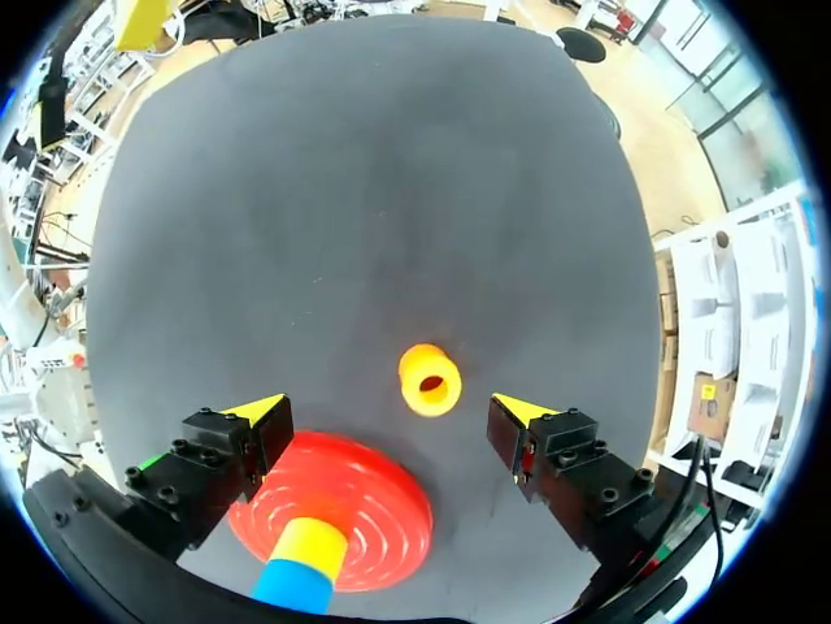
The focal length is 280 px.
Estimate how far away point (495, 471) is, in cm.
16.0
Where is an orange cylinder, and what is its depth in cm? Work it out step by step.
Location: (429, 373)
Opposite edges: (406, 402), (450, 358)
Span in pixels = sqrt((450 - 406)**2 + (402 - 358)**2) = 62 px
Actual span ~ 2.8 cm
Depth = focal length * actual span / span in pixels = 280 * 2.8 / 62 = 12.6 cm
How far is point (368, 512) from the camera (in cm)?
13.9
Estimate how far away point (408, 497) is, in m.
0.145
